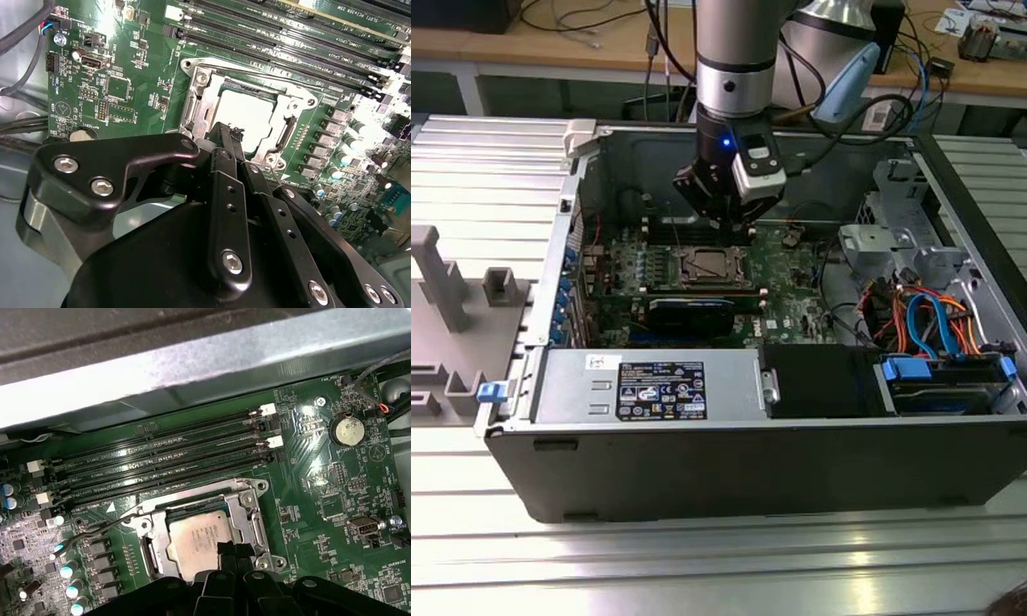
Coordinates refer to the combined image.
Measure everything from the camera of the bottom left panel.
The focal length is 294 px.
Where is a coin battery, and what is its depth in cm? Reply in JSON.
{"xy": [346, 430], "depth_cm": 19.7}
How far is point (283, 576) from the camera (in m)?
0.20
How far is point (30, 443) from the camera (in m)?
0.19
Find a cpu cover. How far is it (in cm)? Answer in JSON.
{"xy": [248, 512], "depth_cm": 19.8}
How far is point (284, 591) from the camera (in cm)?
10.0
